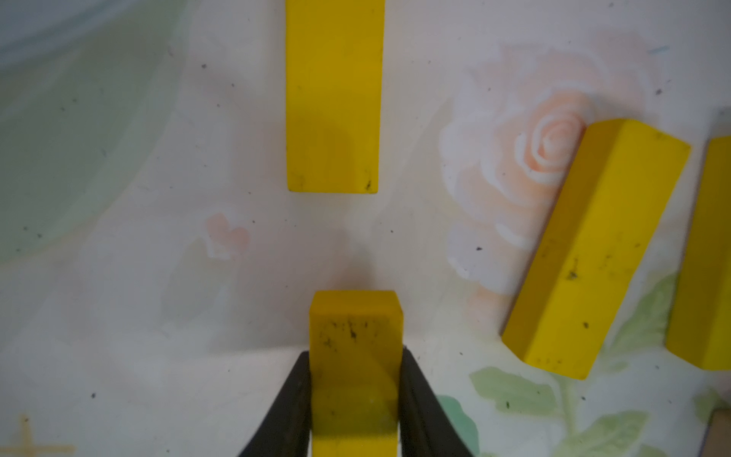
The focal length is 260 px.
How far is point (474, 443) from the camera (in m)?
0.119
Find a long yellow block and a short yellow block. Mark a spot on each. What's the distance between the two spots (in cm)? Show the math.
Long yellow block: at (628, 164), depth ≈ 8.9 cm
Short yellow block: at (356, 319), depth ≈ 8.1 cm
Offset in the image plane ≈ 10.7 cm
Depth offset = 8.9 − 8.1 = 0.8 cm
Total distance = √(offset in the image plane² + depth offset²) = √(10.7² + 0.8²) = 10.7 cm
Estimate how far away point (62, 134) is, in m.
0.091
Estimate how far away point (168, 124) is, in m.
0.092
